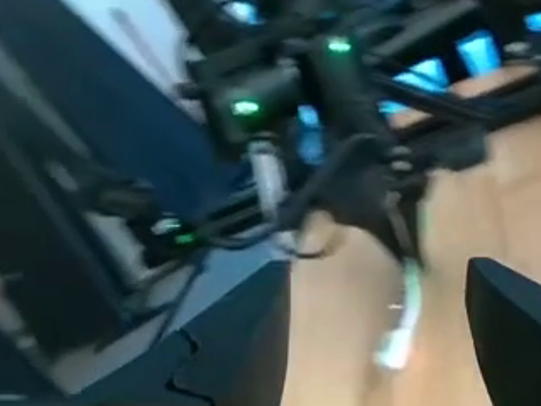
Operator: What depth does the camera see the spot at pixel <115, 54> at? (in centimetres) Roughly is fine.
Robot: 325 centimetres
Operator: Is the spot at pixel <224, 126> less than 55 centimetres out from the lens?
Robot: Yes
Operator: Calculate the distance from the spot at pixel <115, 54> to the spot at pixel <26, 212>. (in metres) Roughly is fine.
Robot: 1.11 metres
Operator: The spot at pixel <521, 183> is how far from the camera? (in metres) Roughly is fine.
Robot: 0.47 metres
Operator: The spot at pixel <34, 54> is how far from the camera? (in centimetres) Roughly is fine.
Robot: 283 centimetres
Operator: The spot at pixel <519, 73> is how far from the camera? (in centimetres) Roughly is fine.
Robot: 65 centimetres
